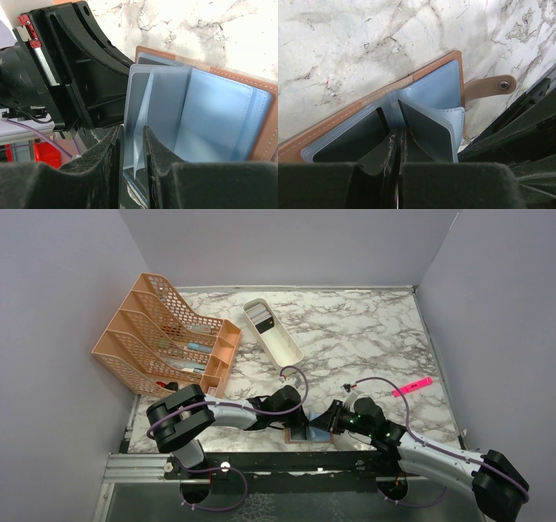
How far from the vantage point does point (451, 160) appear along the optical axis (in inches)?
4.19

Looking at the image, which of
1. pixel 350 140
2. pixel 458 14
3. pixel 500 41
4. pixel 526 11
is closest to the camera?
pixel 350 140

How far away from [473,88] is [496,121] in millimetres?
114

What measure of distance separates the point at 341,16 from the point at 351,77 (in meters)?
0.034

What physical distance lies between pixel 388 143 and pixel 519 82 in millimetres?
265

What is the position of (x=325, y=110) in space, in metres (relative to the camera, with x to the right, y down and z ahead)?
(-0.055, 0.003, 0.111)

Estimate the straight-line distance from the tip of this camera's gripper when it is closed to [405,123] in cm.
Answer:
1.2

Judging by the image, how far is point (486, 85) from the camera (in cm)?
19.0

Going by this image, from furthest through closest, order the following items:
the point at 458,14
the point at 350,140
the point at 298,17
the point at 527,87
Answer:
the point at 527,87, the point at 458,14, the point at 350,140, the point at 298,17

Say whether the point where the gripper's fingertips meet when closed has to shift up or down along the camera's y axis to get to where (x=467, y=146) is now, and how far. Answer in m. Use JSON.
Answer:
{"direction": "down", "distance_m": 0.034}

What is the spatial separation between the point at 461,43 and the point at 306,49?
13.1cm

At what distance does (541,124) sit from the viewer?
12.0 centimetres

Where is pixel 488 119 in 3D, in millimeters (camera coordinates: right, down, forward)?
(99, 20, 264)

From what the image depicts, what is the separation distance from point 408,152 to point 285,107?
6.9 centimetres

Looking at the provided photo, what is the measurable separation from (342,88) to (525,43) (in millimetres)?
262

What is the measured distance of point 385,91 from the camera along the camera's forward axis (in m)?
0.134

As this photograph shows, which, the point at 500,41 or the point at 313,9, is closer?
the point at 313,9

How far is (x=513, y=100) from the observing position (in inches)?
11.98

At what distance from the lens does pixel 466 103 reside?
0.213m

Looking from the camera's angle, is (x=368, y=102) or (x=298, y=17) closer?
(x=298, y=17)

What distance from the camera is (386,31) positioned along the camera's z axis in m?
0.122

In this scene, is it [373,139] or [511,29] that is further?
[511,29]

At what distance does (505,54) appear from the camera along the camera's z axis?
23.9 cm

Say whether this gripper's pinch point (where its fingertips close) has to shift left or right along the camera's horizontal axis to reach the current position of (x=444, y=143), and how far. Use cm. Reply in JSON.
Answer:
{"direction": "right", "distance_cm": 2.8}

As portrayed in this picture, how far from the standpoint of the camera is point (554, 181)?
11.5cm

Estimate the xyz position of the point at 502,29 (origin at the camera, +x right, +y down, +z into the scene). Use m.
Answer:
(0.098, -0.085, 0.217)

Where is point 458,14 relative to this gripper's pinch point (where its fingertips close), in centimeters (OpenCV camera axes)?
(4.8, -9.8, 1.4)
